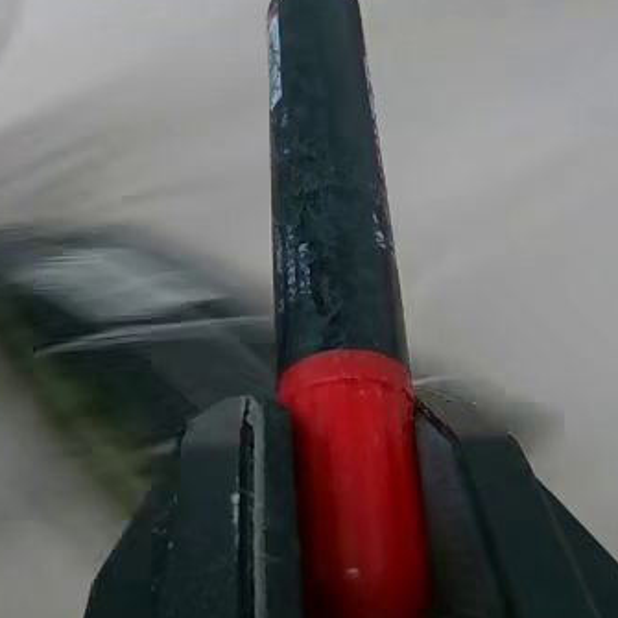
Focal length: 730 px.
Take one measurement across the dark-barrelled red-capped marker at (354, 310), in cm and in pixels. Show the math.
Real span ~ 1.7 cm
Opposite edges: (276, 320), (400, 305)
Span in pixels = sqrt((400 - 276)**2 + (320 - 305)**2) = 125 px
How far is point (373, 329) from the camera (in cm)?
9.4
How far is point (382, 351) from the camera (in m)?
0.092
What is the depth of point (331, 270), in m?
0.100
